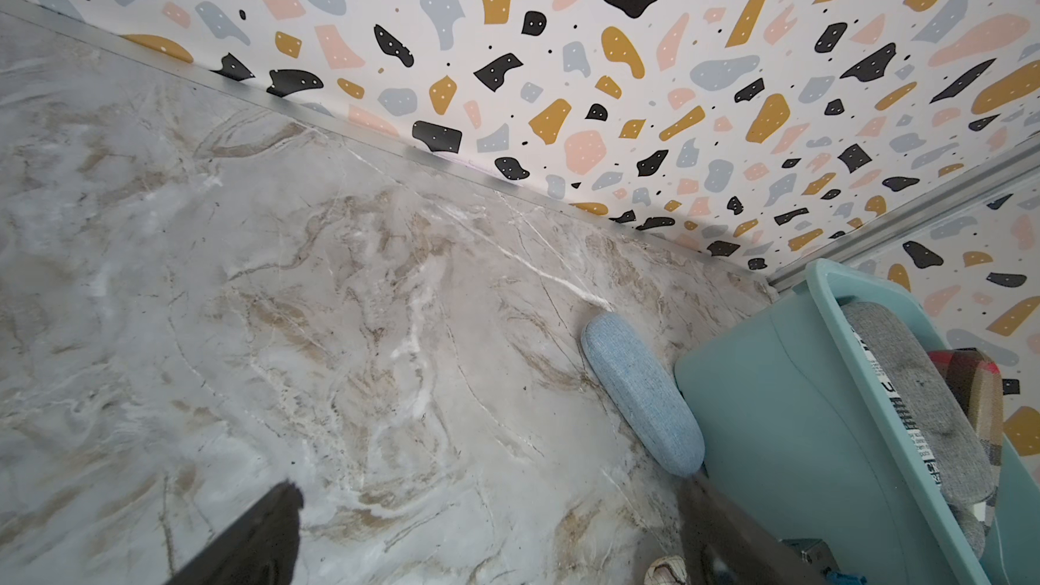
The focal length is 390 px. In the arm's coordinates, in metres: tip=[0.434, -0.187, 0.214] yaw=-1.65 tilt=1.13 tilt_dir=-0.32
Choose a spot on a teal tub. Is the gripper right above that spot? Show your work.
Teal tub: at (783, 427)
Where the gripper would land: (336, 540)
Error right in the picture ≈ 0.327 m
Error up in the picture ≈ 0.078 m
Picture right, in the arm's axes = (cos(yaw), sin(yaw)) = (cos(-1.65), sin(-1.65)) = (-0.079, -0.997)
Picture up, in the arm's axes = (-sin(yaw), cos(yaw)) = (0.997, -0.079)
Move = error right × picture right + error up × picture up = 0.327 × (-0.079, -0.997) + 0.078 × (0.997, -0.079) = (0.052, -0.332) m
New position = tip + move = (0.434, -0.187) + (0.052, -0.332) = (0.486, -0.519) m
Length of the move = √(0.052² + (-0.332)²) = 0.336 m
Lined up (within 0.02 m)? 0.336 ≥ 0.02, so no
